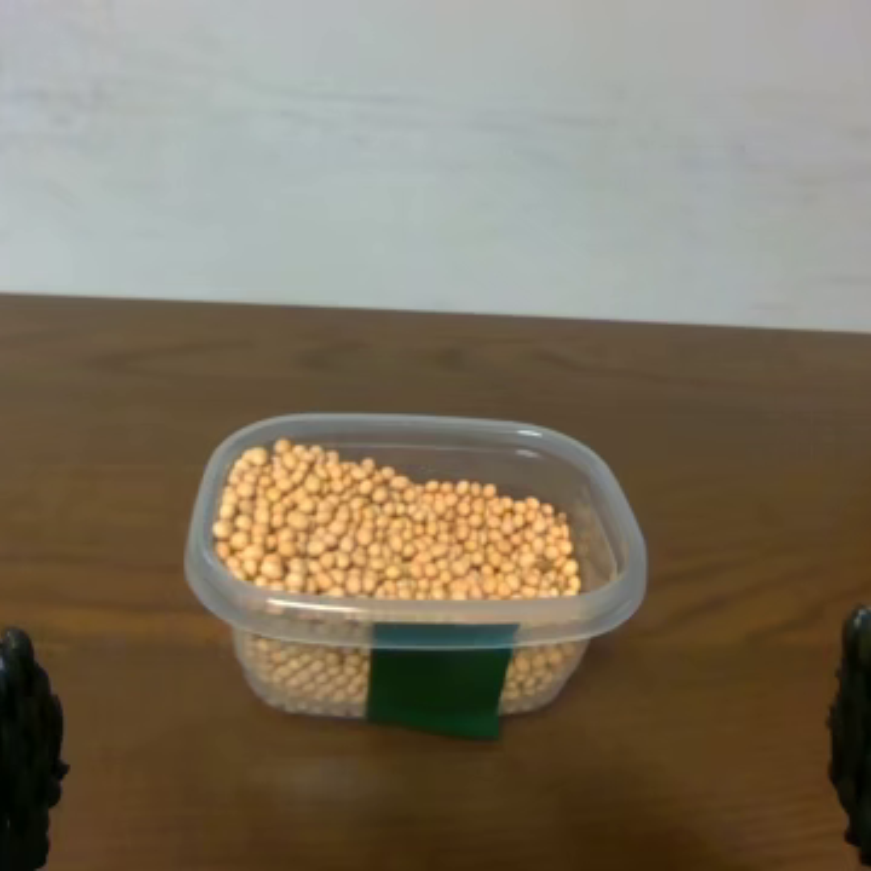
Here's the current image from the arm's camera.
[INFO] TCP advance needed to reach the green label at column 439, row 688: 5.3 inches
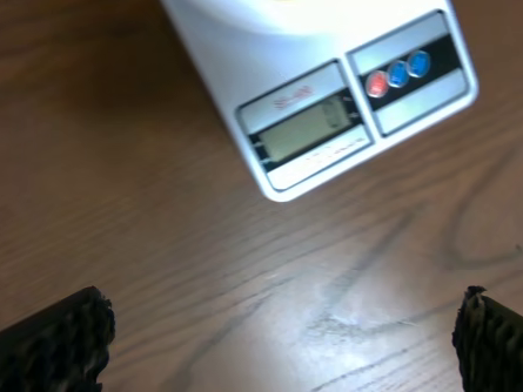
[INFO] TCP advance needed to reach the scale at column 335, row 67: 6.2 inches
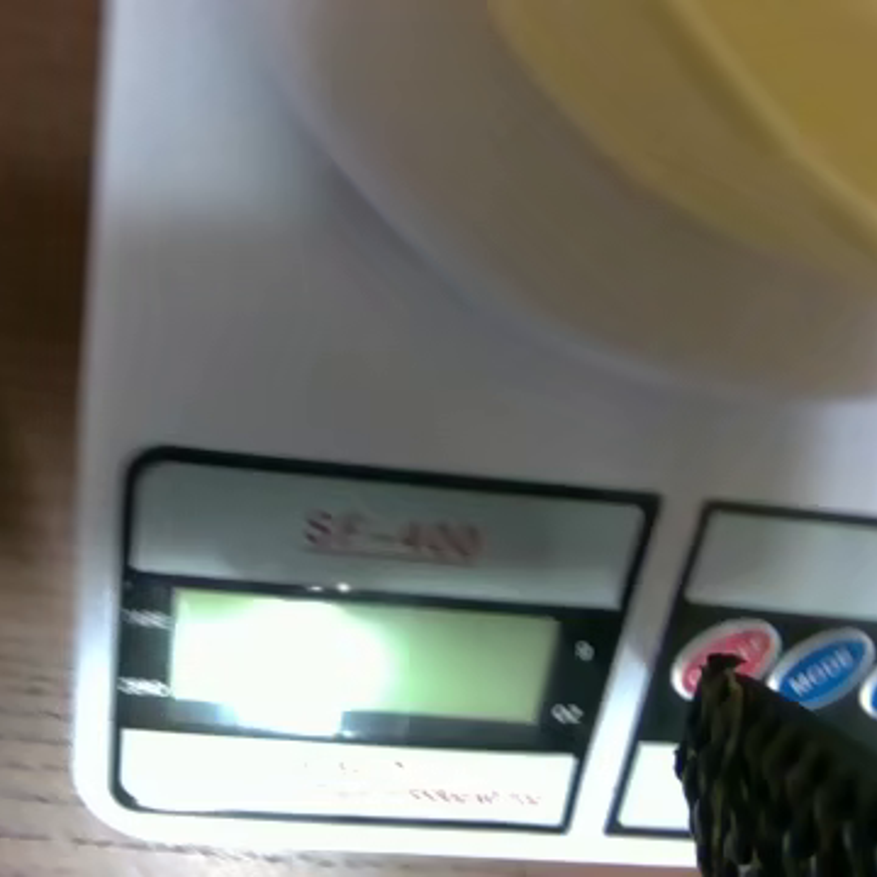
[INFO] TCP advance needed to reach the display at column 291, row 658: 0.4 inches
